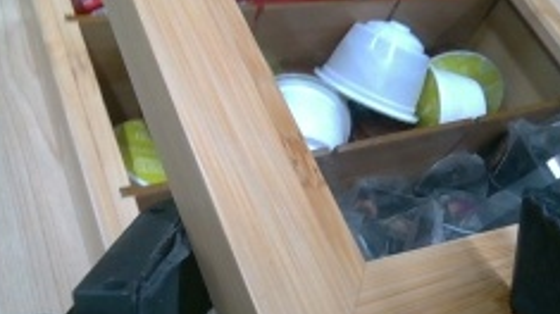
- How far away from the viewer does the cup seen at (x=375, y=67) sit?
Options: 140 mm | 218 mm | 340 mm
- 218 mm
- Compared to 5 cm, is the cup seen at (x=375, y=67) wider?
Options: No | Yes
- No
